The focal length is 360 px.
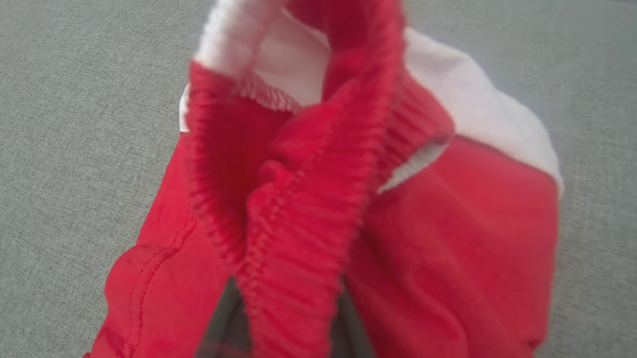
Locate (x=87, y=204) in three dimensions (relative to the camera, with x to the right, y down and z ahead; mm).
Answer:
(-137, 16, 195)

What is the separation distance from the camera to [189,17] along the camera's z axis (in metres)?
0.252

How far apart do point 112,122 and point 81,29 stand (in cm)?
12.2

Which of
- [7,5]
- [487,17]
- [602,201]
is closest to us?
[602,201]

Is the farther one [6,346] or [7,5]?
[7,5]

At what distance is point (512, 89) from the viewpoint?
0.640 ft

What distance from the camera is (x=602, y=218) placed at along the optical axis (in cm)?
16.2

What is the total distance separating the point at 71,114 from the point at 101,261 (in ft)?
0.383

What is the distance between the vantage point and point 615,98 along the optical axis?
0.617 feet

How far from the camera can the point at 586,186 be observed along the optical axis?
0.169 meters

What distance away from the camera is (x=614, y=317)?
0.147 metres

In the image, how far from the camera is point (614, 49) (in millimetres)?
202

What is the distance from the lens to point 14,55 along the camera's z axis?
0.881 ft

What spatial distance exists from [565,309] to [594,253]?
0.091 ft

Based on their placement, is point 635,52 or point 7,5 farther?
point 7,5

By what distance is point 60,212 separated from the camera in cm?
19.6

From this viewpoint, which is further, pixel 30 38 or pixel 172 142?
pixel 30 38

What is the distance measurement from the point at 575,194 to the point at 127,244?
0.219 metres

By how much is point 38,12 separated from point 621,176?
451 mm

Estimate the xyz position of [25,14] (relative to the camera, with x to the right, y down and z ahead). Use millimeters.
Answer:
(-284, -159, 295)

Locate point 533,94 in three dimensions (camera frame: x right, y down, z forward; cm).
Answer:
(11.2, -4.4, 19.3)

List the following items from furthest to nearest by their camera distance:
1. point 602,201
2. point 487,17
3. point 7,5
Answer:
point 7,5, point 487,17, point 602,201
